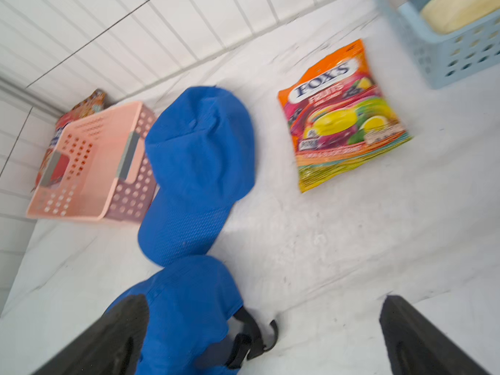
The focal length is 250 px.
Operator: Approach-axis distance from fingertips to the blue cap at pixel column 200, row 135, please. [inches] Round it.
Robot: 10 inches.
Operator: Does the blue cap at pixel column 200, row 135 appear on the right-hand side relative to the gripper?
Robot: No.
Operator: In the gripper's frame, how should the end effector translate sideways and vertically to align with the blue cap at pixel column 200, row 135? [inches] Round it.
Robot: Left 3 inches, down 1 inch.
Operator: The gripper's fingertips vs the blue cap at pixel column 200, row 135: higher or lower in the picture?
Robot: The gripper's fingertips are lower in the picture.
